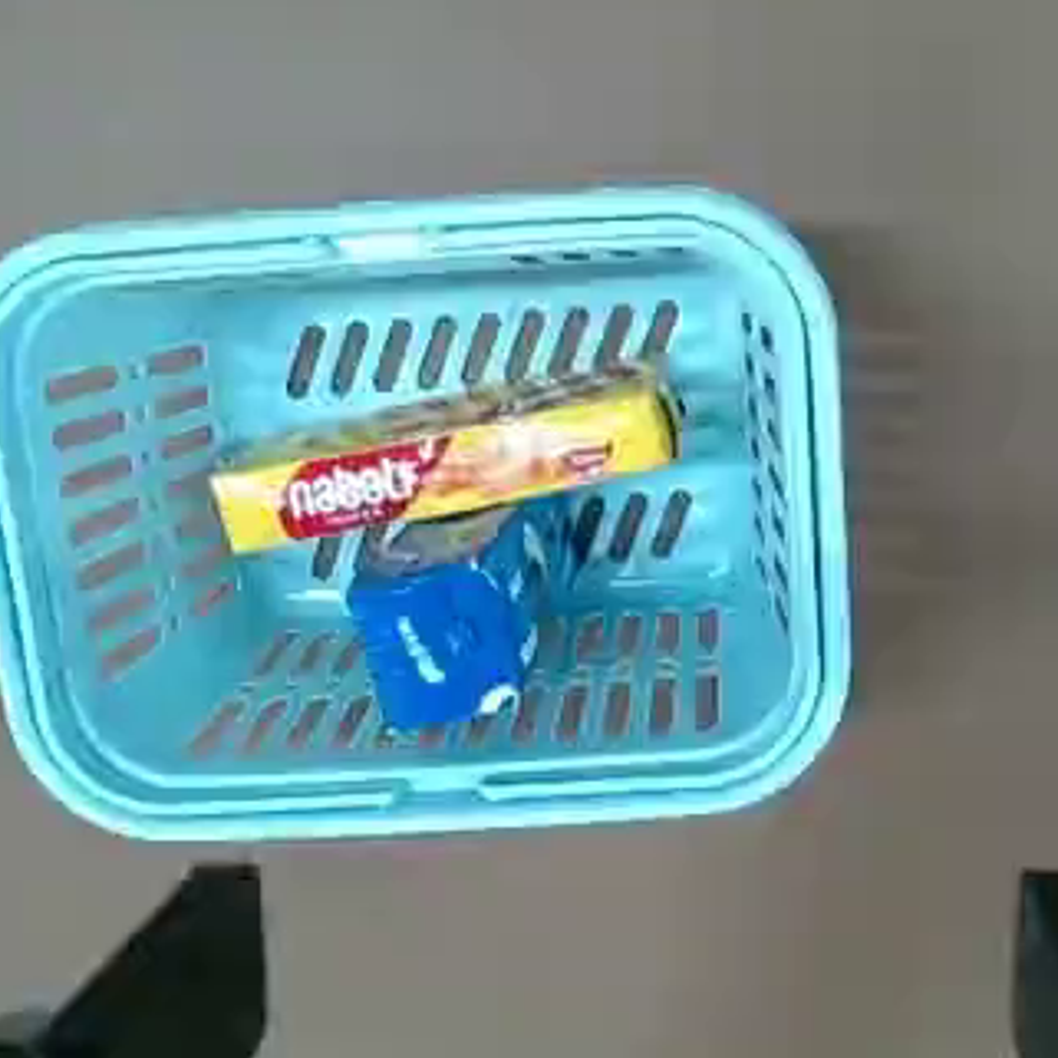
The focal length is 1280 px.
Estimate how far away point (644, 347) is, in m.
0.63
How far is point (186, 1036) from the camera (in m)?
0.12
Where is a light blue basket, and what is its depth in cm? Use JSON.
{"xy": [186, 687], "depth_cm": 56.6}
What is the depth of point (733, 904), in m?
0.70
